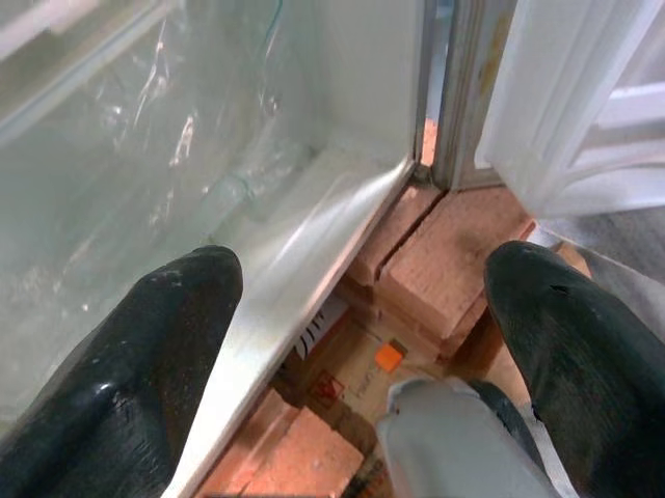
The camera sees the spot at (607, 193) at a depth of 0.311 metres.
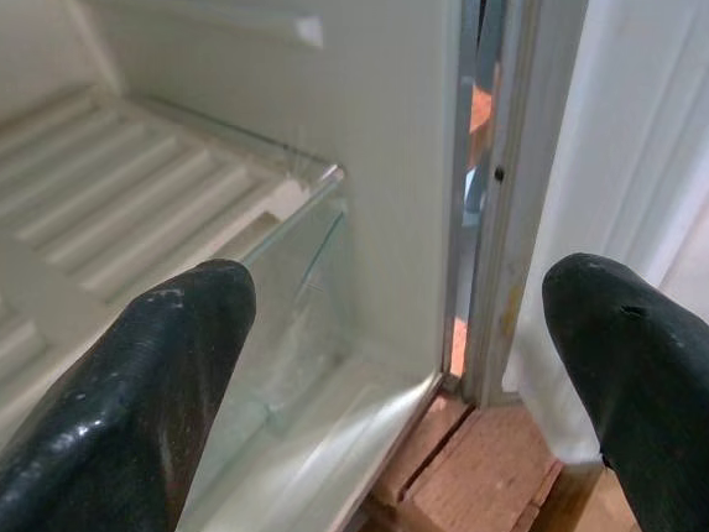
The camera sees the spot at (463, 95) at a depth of 0.276 metres.
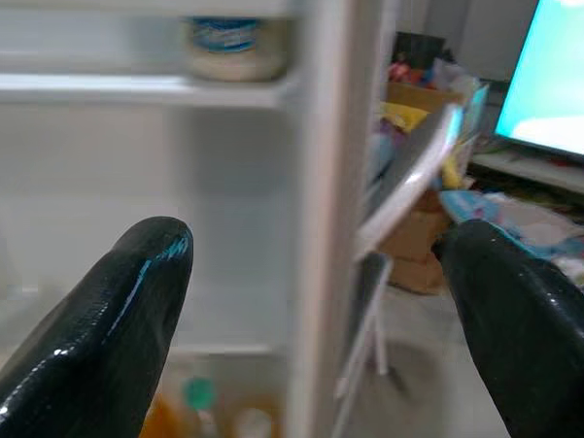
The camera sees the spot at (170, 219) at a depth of 0.095 metres.
